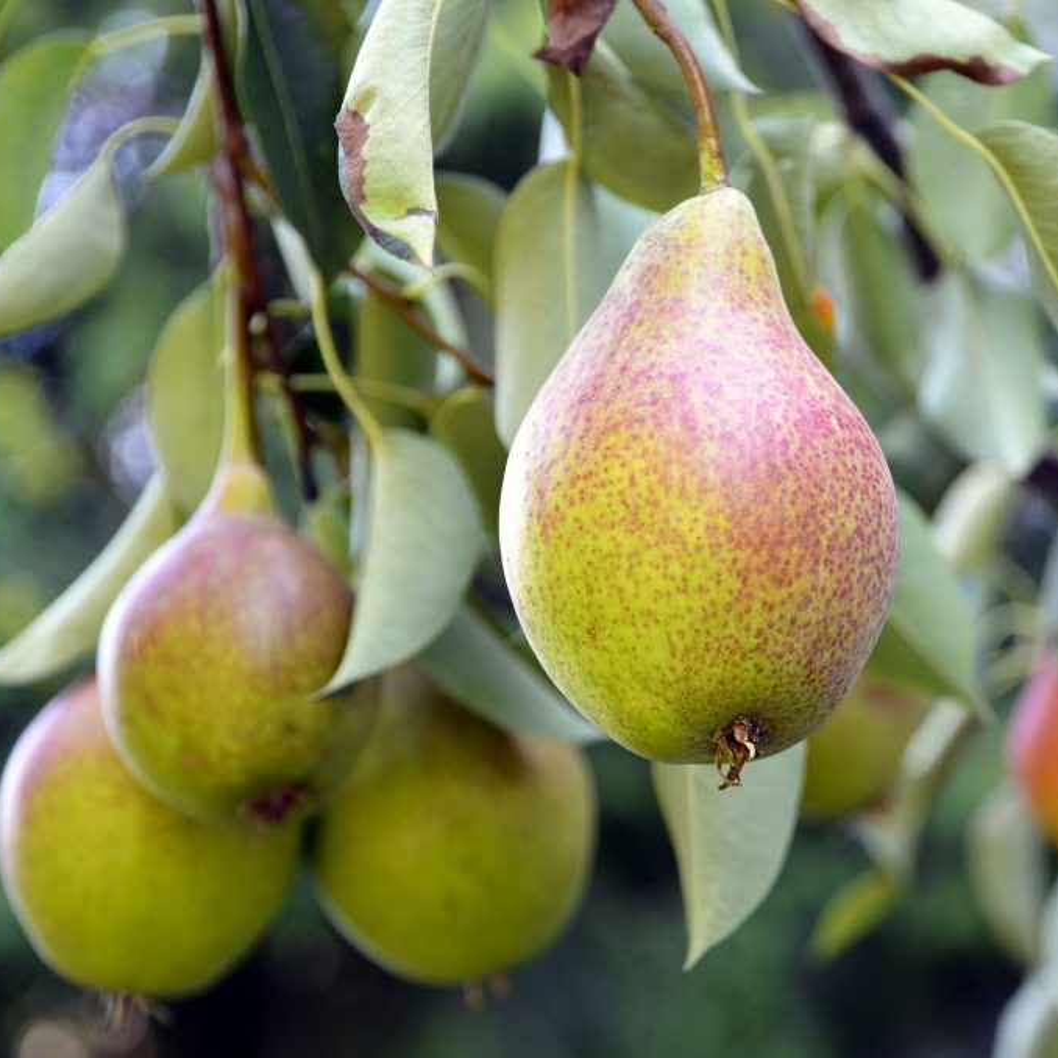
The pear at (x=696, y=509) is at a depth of 15.3 in.
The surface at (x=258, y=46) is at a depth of 19.8 in.
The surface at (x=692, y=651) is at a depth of 15.3 in.
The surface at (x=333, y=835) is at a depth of 21.9 in.
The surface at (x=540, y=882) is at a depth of 22.1 in.
